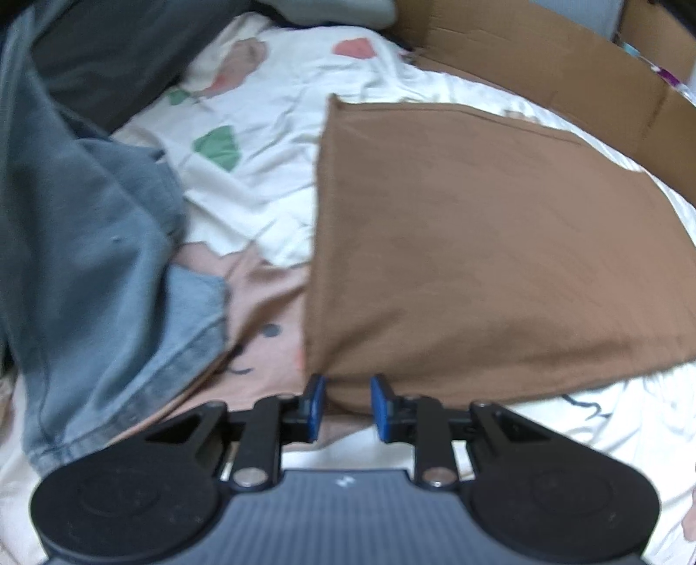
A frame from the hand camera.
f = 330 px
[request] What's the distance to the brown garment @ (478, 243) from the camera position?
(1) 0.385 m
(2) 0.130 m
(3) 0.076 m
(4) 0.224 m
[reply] 4
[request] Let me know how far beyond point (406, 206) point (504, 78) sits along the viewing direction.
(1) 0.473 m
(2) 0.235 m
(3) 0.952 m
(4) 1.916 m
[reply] 2
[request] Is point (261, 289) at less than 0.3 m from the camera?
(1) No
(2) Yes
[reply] 2
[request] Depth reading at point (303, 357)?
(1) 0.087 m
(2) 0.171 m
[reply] 2
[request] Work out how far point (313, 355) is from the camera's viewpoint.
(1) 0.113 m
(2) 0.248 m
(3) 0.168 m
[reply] 3
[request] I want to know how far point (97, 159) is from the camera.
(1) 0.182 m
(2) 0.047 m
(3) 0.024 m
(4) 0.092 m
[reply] 1
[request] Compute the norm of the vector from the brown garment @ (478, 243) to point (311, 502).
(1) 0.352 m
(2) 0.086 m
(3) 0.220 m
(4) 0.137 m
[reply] 3
